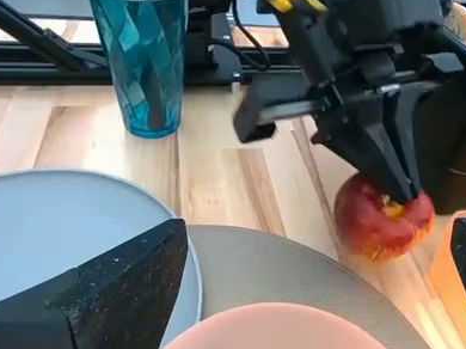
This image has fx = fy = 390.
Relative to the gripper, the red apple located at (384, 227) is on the right.
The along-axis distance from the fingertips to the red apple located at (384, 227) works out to 14 cm.
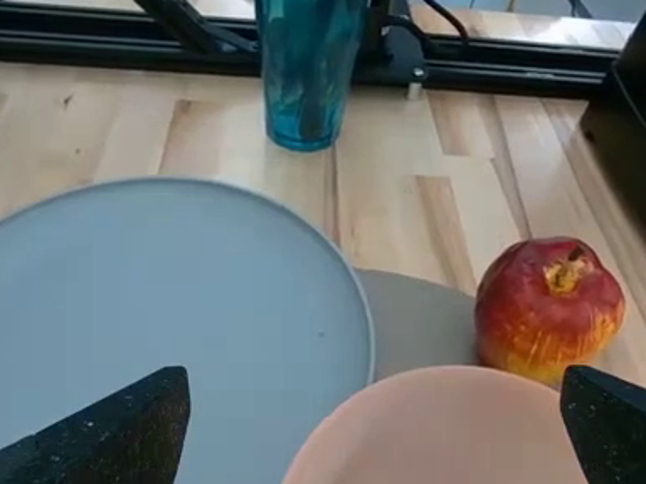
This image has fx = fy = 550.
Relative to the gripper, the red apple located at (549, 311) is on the right.
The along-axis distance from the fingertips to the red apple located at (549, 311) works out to 15 cm.
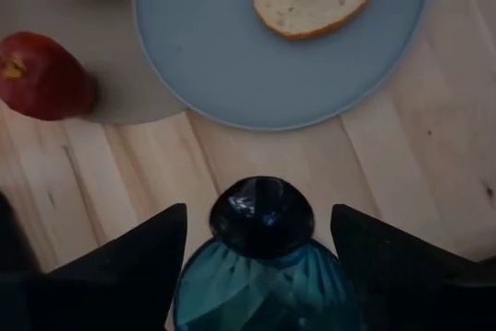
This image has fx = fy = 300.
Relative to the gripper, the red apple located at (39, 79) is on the left.
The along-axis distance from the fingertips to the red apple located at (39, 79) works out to 16 cm.
